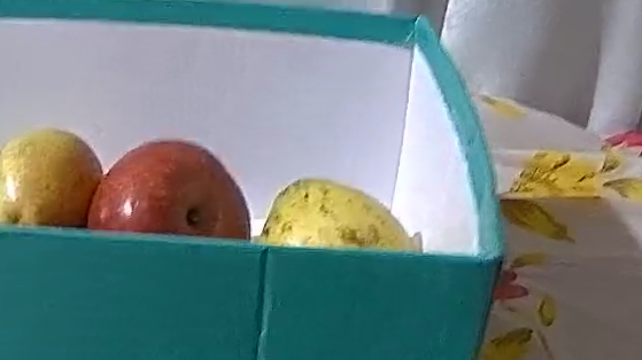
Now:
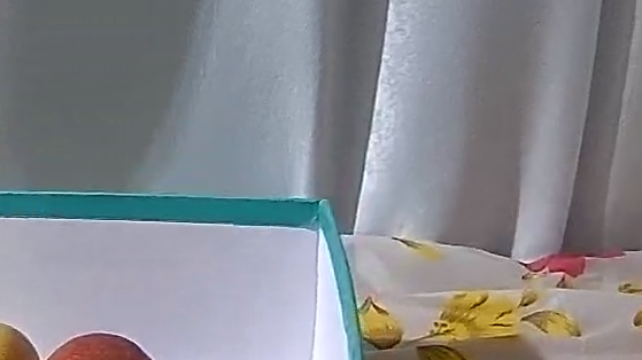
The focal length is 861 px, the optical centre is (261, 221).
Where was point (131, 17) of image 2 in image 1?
out of view
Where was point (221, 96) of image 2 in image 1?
out of view
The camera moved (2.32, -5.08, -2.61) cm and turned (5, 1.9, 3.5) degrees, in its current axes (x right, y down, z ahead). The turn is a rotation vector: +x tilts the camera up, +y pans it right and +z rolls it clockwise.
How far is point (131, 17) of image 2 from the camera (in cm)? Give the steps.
In image 1: out of view, so can't triangulate
Estimated depth ≈ 51.6 cm
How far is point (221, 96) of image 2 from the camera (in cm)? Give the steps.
In image 1: out of view, so can't triangulate
Estimated depth ≈ 54.6 cm
